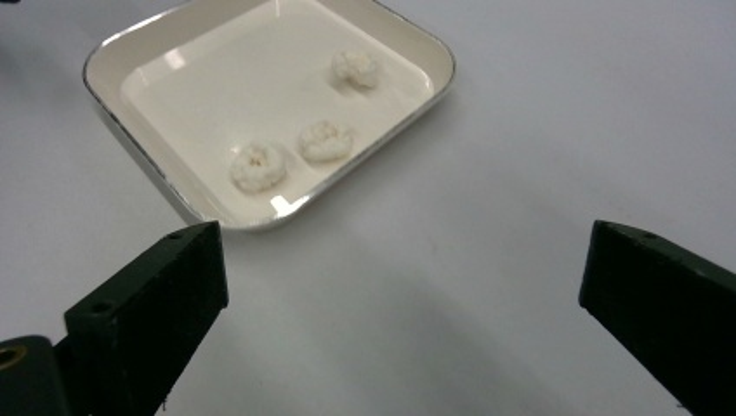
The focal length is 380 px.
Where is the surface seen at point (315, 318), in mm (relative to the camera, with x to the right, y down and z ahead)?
(-20, 43, 145)

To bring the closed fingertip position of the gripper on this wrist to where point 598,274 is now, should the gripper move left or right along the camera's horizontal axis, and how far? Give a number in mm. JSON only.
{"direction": "right", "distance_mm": 45}

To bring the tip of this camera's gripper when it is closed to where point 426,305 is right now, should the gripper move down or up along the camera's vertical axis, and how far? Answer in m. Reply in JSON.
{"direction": "down", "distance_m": 0.032}

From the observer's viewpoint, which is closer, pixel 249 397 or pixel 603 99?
pixel 249 397

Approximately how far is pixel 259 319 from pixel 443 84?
0.142m

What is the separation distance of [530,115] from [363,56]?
0.307 feet

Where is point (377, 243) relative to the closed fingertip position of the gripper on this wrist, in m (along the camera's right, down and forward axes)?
(-0.004, 0.009, 0.049)

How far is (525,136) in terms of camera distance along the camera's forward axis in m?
0.192

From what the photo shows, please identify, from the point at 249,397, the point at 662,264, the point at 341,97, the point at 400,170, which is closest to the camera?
the point at 662,264

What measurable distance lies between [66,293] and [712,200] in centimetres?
28.3

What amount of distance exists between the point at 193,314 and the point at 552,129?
0.186 metres

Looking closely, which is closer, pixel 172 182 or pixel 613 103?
pixel 172 182

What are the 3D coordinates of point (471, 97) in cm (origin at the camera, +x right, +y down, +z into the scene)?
(5.7, -6.0, 20.5)

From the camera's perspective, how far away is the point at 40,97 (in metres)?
0.203

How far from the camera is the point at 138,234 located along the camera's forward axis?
6.39 inches

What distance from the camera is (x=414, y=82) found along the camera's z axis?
0.206 metres

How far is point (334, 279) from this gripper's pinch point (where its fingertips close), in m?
0.052

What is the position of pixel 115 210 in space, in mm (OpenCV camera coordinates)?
(-113, 1, 168)

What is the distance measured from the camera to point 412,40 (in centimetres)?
20.9

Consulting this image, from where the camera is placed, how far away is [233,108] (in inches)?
7.75

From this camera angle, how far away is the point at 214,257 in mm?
88

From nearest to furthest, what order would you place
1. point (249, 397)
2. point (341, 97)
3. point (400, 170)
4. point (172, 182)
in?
point (249, 397), point (172, 182), point (400, 170), point (341, 97)

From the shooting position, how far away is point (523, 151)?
18.7 centimetres

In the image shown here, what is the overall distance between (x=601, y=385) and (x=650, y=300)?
80 mm

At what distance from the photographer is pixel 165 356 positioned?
2.70 inches

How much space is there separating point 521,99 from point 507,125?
0.86 inches

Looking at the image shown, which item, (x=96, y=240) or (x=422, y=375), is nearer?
(x=422, y=375)
